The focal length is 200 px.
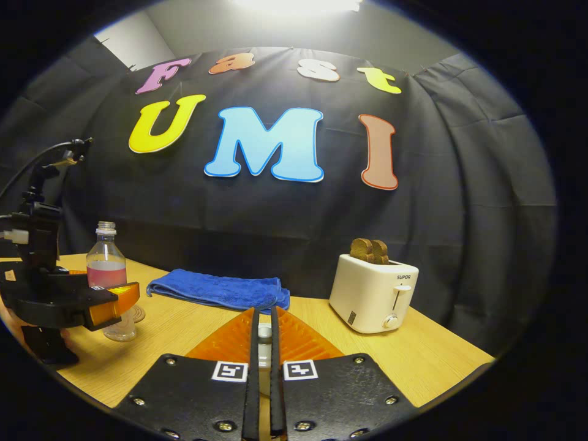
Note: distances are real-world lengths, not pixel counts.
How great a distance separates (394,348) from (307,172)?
55.1cm

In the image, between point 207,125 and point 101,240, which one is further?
point 207,125

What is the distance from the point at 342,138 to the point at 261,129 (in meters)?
0.263

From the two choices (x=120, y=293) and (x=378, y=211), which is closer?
(x=120, y=293)

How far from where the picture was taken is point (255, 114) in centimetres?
56.8

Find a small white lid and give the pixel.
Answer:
(265, 333)

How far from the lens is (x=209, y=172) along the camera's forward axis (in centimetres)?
53.6

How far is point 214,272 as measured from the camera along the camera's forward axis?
53.6 cm

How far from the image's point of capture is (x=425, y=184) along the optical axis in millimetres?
599

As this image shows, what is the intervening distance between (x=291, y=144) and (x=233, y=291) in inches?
19.87

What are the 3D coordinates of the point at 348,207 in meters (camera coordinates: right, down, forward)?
(0.163, -0.045, 0.571)

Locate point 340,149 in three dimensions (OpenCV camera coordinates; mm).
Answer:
(157, -257, 582)

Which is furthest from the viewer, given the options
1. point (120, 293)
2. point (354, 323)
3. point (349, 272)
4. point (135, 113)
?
point (135, 113)

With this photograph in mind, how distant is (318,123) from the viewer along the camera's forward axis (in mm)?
584

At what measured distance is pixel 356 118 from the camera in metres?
0.600

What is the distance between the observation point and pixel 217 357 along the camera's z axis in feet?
0.230

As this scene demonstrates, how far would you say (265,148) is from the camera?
1.831ft

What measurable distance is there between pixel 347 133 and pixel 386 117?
0.758ft
